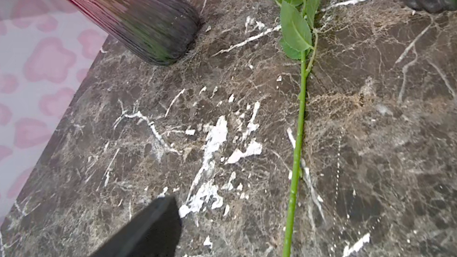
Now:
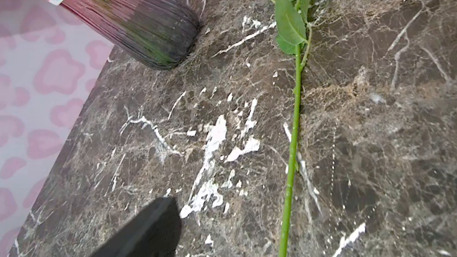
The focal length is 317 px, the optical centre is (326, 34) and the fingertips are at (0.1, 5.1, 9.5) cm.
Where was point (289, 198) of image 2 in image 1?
[292, 205]
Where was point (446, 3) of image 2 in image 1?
[455, 20]
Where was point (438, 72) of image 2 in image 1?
[446, 88]
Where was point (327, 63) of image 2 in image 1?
[333, 71]
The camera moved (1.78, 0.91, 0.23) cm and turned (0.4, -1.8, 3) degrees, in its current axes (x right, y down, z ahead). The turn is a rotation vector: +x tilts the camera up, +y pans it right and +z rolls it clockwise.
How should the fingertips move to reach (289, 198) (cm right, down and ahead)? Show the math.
In image 1: (292, 205)
Lens distortion: small
Without the rotation = (292, 205) rotated by (-0.4, 1.8, -3) degrees = (311, 209)
Shift in x = 311 - 289 = 22 px
Pixels from centre = 311 - 326 = -15 px
Depth = (focal length × move right - pixels from centre × move ahead) / shift = (317 × 1.78 - (-15) × 0.23) / 22 = (564.26 - (-3.45)) / 22 = 567.71 / 22 = 25.8 cm
Right of the camera ≈ -3.1 cm
Down from the camera ≈ 12.5 cm
From the fingertips = (right, down, depth) - fingertips = (-3.1, 12.5, 25.8) - (0.1, 5.1, 9.5) = (-3.2, 7.4, 16.3) cm
Would closing now pinch that exact spot? no
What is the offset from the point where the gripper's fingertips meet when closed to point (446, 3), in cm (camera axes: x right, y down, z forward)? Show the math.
In image 1: (455, 20)
Lens distortion: small
Without the rotation = (455, 20) rotated by (-0.4, 1.8, -3) degrees = (466, 15)
Shift in x = 466 - 446 = 20 px
Pixels from centre = 466 - 326 = 140 px
Depth = (focal length × move right - pixels from centre × move ahead) / shift = (317 × 1.78 - 140 × 0.23) / 20 = (564.26 - 32.2) / 20 = 532.06 / 20 = 26.6 cm
Right of the camera ≈ 10.0 cm
Down from the camera ≈ -2.4 cm
From the fingertips = (right, down, depth) - fingertips = (10.0, -2.4, 26.6) - (0.1, 5.1, 9.5) = (9.9, -7.5, 17.1) cm
Would closing now pinch that exact spot? no
